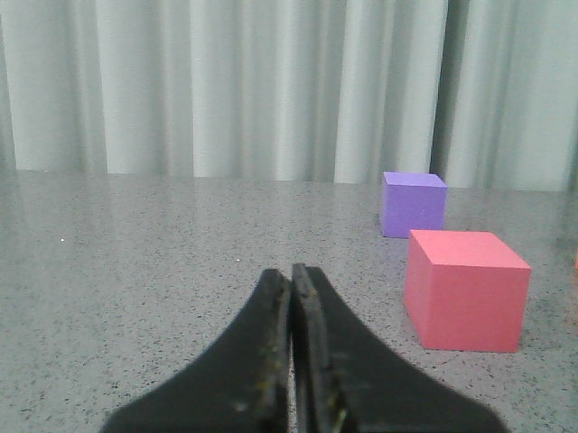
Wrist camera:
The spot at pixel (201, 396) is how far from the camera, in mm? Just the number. 61
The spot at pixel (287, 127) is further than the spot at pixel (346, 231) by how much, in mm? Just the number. 199
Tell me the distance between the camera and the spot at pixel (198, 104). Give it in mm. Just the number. 695
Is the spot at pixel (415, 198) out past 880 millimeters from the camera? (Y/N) N
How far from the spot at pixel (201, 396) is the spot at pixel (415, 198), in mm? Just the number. 432
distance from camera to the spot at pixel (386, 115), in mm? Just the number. 705
